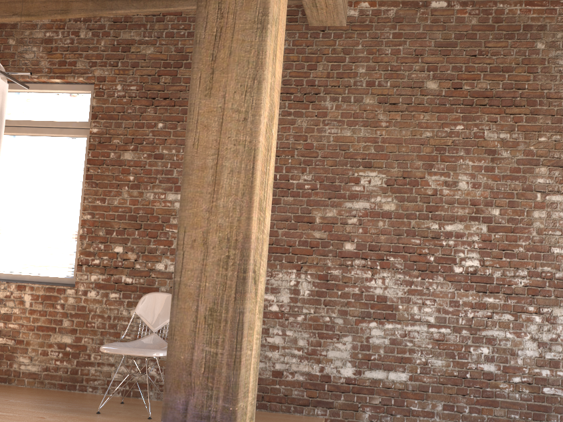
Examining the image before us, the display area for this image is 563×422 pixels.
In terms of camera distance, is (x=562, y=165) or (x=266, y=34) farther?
(x=562, y=165)

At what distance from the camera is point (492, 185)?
4530 millimetres

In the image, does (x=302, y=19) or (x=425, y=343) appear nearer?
(x=425, y=343)

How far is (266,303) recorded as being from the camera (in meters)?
4.74

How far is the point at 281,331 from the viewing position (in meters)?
4.67

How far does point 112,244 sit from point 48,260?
66 centimetres

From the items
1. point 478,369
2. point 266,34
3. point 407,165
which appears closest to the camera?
point 266,34

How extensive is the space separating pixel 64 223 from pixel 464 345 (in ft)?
11.7

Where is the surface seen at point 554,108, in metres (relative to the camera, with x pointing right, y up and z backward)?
(2.11, 0.79, -4.53)

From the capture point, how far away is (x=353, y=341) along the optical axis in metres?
4.55

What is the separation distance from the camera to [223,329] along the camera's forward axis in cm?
209

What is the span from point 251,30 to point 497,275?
305 cm

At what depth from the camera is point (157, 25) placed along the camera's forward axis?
17.2 feet

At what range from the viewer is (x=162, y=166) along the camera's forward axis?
5059 millimetres

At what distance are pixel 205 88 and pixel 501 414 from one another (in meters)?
3.46

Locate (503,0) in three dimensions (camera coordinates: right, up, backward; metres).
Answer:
(1.75, 1.66, -4.71)

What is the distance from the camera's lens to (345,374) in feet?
14.9

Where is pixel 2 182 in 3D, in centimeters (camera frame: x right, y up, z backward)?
(-251, 25, -543)

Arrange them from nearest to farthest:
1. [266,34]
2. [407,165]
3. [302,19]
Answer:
[266,34]
[407,165]
[302,19]

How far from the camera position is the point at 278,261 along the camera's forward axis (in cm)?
476

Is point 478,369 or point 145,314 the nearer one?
point 478,369

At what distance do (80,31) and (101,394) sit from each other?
316cm

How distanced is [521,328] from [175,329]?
10.4 ft
